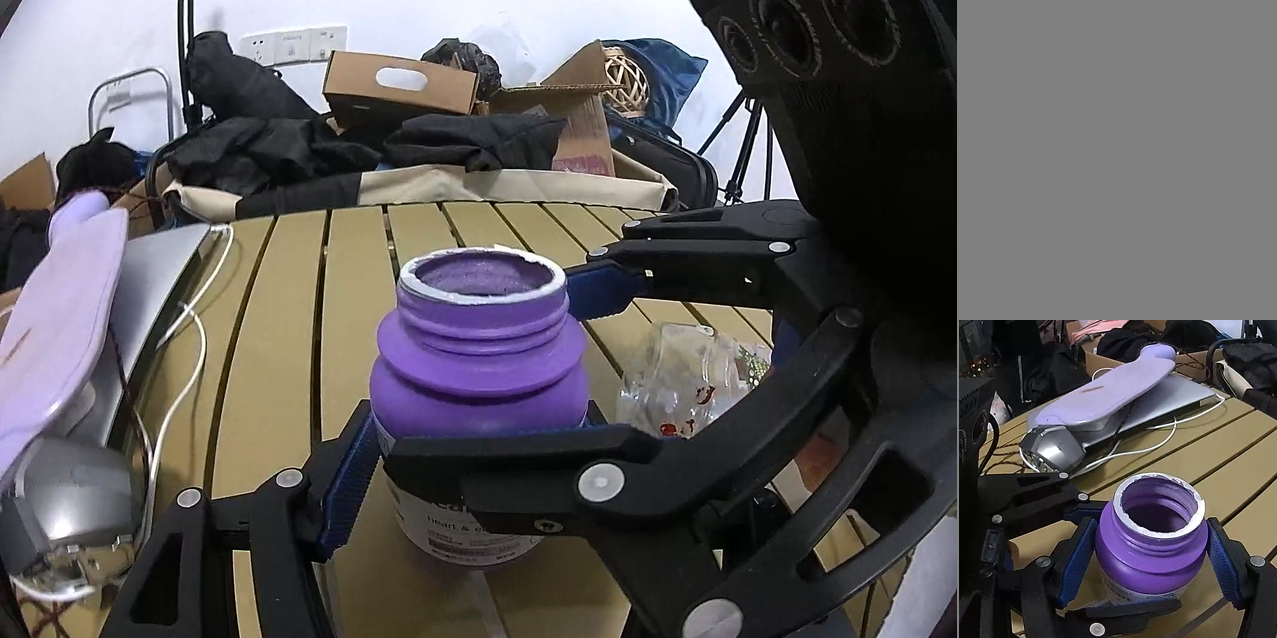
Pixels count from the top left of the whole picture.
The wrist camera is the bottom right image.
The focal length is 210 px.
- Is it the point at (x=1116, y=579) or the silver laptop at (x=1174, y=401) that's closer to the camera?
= point at (x=1116, y=579)
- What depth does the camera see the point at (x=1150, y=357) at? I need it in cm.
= 36.3
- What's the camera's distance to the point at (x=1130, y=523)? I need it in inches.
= 3.4
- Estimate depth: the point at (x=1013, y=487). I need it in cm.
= 13.8
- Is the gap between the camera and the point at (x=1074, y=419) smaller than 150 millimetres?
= no
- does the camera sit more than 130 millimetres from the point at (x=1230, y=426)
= yes
